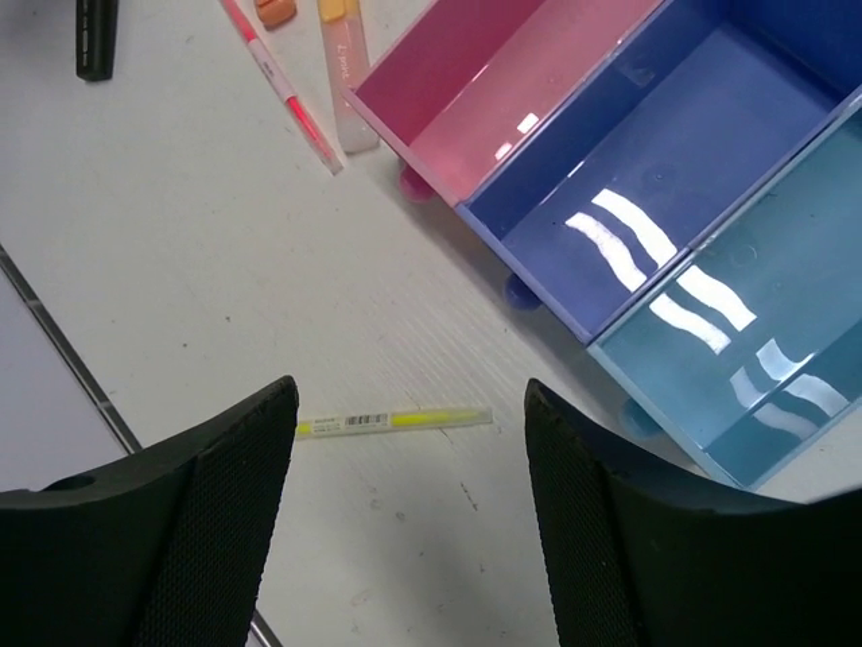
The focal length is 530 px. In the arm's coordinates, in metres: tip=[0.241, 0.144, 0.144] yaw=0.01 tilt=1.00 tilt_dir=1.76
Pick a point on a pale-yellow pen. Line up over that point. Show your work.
Pale-yellow pen: pixel (389, 422)
Spot straight below the gripper: (488, 385)
Gap right in the picture ≈ -0.054 m
Gap up in the picture ≈ -0.020 m
Picture right, in the arm's axes = (cos(yaw), sin(yaw)) = (cos(0.01), sin(0.01)) = (1.000, 0.010)
Picture up, in the arm's axes = (-sin(yaw), cos(yaw)) = (-0.010, 1.000)
Move = gap right × picture right + gap up × picture up = -0.054 × (1.000, 0.010) + (-0.020) × (-0.010, 1.000) = (-0.054, -0.021) m
Goal = tip + move = (0.241, 0.144) + (-0.054, -0.021) = (0.187, 0.123) m
Distance to move = √((-0.054)² + (-0.021)²) = 0.058 m
Lined up before moving (within 0.02 m)? 0.058 ≥ 0.02, so no
